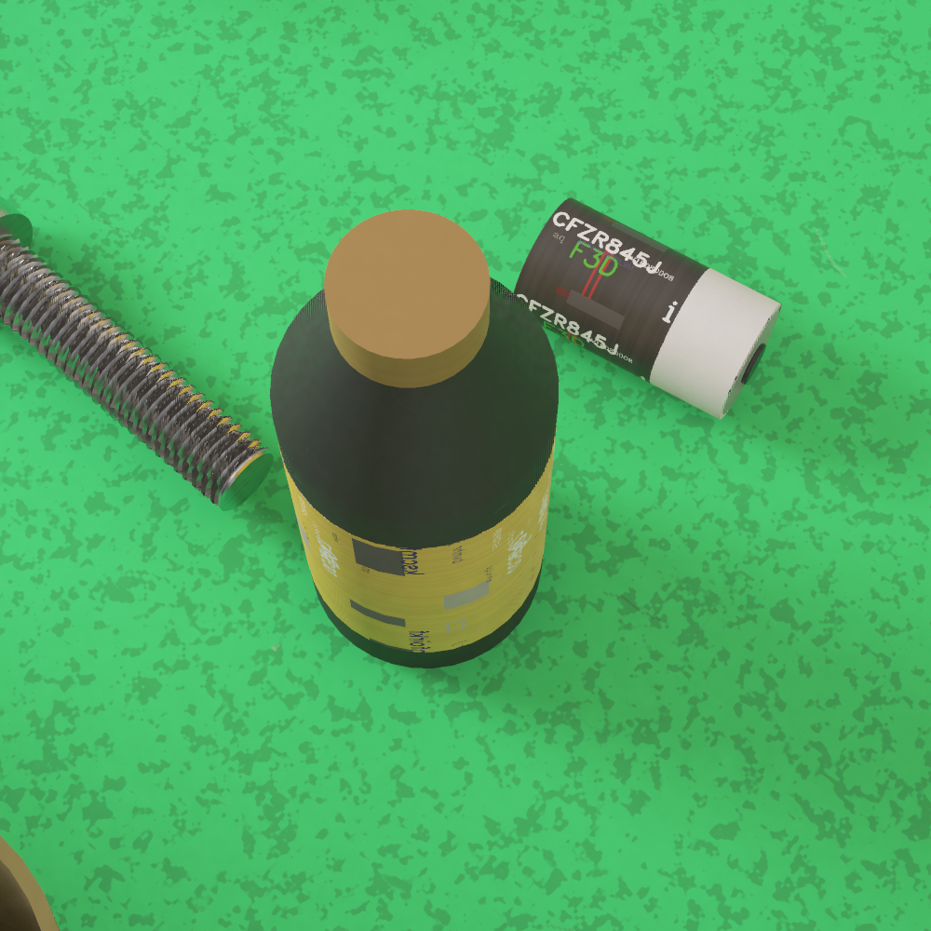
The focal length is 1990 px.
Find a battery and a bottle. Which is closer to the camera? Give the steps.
Battery: at (646, 307), depth: about 49.3 cm
Bottle: at (418, 441), depth: about 37.8 cm
Compare the depths: 37.8 < 49.3
Answer: bottle
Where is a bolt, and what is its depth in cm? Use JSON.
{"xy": [124, 373], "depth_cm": 49.6}
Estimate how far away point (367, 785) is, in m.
0.482
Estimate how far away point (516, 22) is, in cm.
56.0
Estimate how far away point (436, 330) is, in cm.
35.5
